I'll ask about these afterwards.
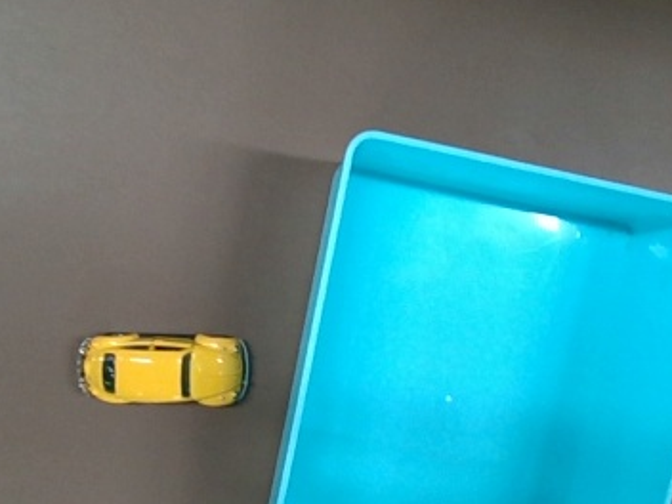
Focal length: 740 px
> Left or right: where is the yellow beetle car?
Left
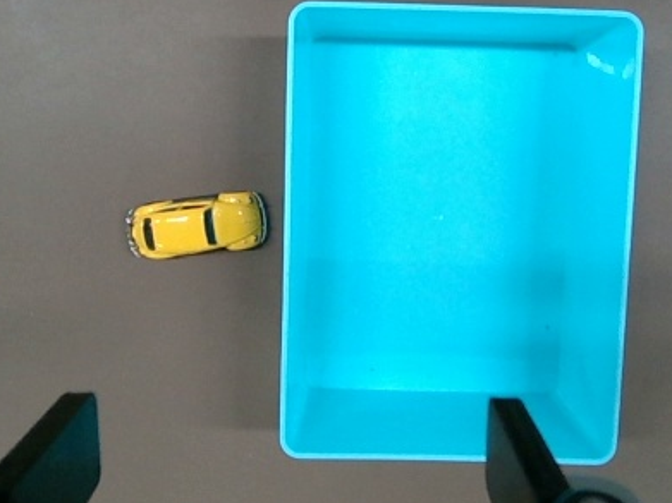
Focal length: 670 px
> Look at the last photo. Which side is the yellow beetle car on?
Left
